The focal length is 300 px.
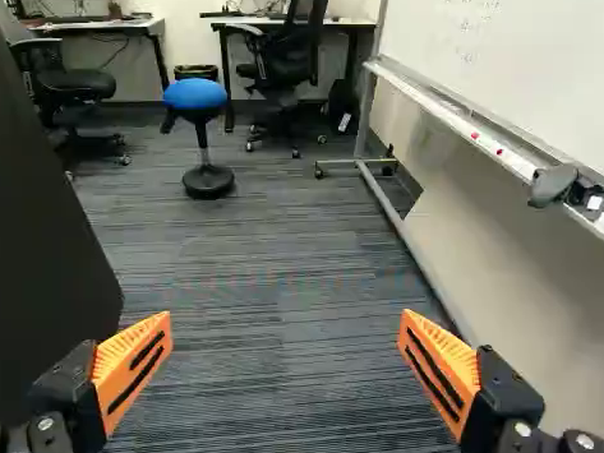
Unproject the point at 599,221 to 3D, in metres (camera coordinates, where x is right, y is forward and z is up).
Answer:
(0.574, 0.625, 0.008)

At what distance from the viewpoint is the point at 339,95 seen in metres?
2.889

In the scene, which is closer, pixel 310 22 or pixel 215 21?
pixel 310 22

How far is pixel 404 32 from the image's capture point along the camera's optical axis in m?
1.450

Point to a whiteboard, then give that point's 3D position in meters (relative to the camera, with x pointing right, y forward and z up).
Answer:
[535, 46], at (0.553, 0.791, 0.426)

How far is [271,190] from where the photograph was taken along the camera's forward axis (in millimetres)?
1947

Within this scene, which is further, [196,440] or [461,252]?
[461,252]

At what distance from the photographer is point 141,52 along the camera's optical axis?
272.3 centimetres

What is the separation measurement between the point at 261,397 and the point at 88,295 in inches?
24.85

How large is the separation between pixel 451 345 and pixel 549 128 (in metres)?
0.833

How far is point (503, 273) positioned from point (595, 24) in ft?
2.274

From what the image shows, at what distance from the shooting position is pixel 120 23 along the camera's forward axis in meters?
2.206

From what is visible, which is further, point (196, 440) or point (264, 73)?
point (264, 73)

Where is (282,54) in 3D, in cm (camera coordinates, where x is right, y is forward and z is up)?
(-13.3, 207.2, 112.0)

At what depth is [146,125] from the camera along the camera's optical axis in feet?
8.858

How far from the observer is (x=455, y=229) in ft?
4.261

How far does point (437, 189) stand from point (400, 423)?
3.270 feet

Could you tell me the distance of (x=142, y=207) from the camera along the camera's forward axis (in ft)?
5.634
